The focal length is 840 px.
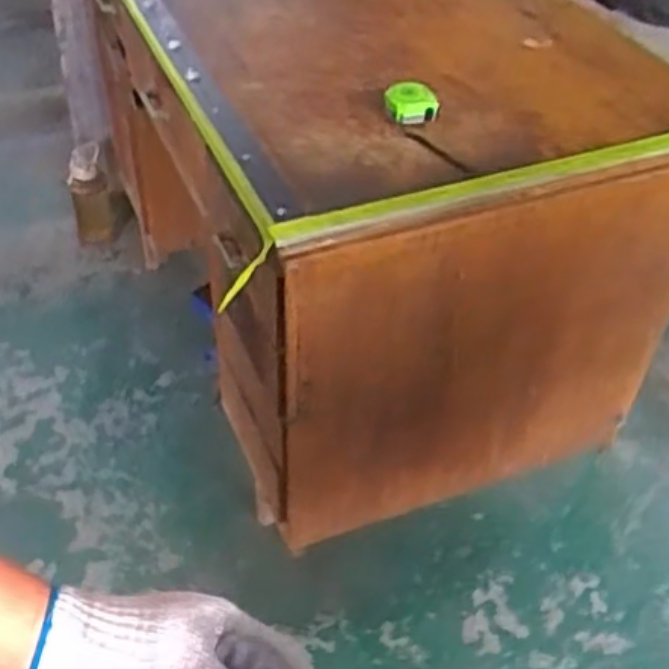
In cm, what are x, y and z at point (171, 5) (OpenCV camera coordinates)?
(-26.7, -53.1, 139.4)

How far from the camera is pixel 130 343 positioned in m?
1.96

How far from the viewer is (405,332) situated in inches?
43.80

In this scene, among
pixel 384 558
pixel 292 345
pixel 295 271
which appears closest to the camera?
pixel 295 271

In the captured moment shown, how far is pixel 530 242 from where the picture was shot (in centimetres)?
107.8

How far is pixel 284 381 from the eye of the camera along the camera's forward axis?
3.704ft

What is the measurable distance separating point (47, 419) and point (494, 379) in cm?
99.6

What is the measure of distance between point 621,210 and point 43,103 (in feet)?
6.36

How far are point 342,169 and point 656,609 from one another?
0.98 meters

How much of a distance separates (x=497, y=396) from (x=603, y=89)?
0.43m

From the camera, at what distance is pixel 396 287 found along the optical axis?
3.439 ft

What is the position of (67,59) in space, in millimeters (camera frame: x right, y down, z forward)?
(-643, -658, 2031)

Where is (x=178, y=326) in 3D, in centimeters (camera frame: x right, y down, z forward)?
(-37.4, -1.7, 200.3)

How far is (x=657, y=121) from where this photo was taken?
112.9 centimetres

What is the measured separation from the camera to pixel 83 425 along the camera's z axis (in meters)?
1.74

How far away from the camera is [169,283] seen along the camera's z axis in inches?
81.81

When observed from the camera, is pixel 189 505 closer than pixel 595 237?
No

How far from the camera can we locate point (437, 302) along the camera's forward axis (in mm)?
1096

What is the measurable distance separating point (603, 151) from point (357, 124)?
11.76 inches

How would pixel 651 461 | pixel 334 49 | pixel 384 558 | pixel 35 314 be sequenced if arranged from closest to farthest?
pixel 334 49
pixel 384 558
pixel 651 461
pixel 35 314

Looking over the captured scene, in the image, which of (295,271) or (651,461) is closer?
(295,271)

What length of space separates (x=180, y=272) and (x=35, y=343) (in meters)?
0.39

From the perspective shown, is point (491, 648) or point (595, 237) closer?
point (595, 237)
